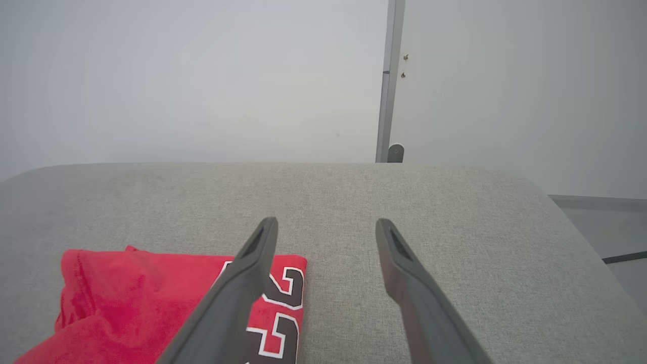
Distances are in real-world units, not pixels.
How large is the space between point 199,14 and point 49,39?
0.415m

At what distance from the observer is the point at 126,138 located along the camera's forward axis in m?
0.728

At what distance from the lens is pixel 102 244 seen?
0.311 meters

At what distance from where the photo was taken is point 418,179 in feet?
1.304

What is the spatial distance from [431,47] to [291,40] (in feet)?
1.034

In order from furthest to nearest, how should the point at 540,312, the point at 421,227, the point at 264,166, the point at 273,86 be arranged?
the point at 273,86
the point at 264,166
the point at 421,227
the point at 540,312

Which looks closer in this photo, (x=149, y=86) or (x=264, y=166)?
(x=264, y=166)

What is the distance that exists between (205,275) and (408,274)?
0.199m

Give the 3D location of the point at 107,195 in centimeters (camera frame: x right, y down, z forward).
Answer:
(-34.7, 2.4, 39.7)

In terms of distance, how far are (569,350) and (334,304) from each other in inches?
8.04

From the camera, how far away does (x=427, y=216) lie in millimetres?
329

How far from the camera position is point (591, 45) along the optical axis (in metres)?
0.521

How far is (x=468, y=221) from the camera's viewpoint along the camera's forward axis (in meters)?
0.320

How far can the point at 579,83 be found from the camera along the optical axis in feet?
1.861

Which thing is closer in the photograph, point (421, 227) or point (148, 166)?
point (421, 227)

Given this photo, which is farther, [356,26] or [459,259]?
[356,26]

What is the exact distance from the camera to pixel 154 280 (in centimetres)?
20.3

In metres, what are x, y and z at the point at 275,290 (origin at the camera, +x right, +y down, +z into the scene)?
(-0.040, 0.094, 0.216)

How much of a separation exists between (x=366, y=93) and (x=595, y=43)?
1.699ft

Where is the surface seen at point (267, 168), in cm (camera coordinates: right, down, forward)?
(-9.6, -2.3, 44.1)

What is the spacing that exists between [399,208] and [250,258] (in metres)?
0.287

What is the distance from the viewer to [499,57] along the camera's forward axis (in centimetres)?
56.1

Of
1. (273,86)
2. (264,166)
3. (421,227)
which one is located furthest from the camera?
(273,86)
